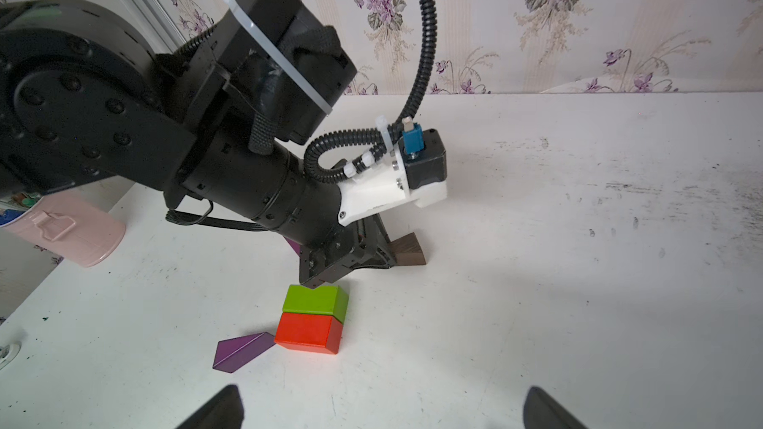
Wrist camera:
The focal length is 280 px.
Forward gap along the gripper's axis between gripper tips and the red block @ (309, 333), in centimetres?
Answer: 15.0 centimetres more.
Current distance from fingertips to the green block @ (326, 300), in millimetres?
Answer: Close to 206 millimetres.
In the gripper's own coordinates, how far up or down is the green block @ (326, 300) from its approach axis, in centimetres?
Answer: Move 9.4 centimetres down.
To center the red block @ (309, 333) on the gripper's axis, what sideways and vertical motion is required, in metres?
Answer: Shift 0.065 metres left and 0.113 metres down.
